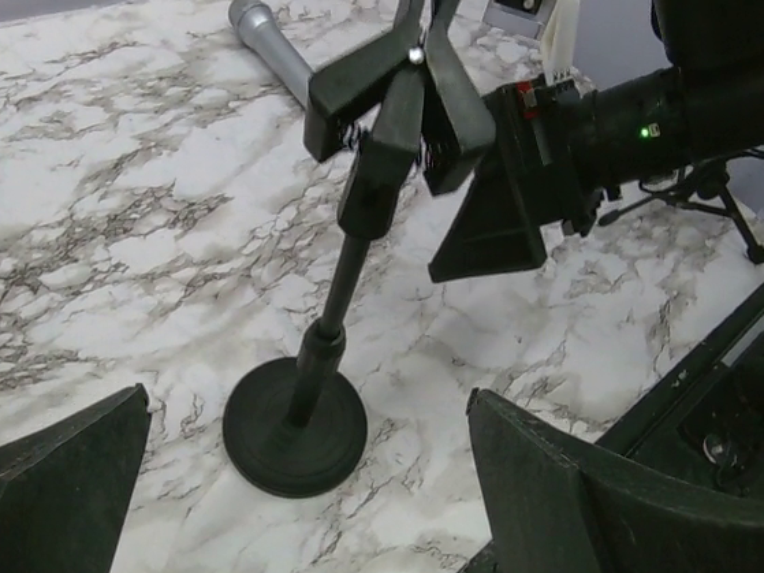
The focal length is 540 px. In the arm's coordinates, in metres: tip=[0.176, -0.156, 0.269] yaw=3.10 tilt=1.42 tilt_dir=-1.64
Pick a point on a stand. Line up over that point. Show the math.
Stand: pixel (294, 416)
Going straight down, the gripper lands at: (254, 554)
Offset right in the image ≈ 0.019 m
Offset up in the image ≈ 0.089 m
Image right, in the arm's axes = (cos(yaw), sin(yaw)) = (cos(3.10), sin(3.10)) = (-0.999, 0.042)
Image up, in the arm's axes = (-sin(yaw), cos(yaw)) = (-0.042, -0.999)
Move = offset right × image right + offset up × image up = 0.019 × (-0.999, 0.042) + 0.089 × (-0.042, -0.999) = (-0.023, -0.088) m
Goal = tip + move = (0.176, -0.156) + (-0.023, -0.088) = (0.153, -0.244) m
Length of the move = √((-0.023)² + (-0.088)²) = 0.091 m
Lined up before moving (within 0.02 m)? 0.091 ≥ 0.02, so no
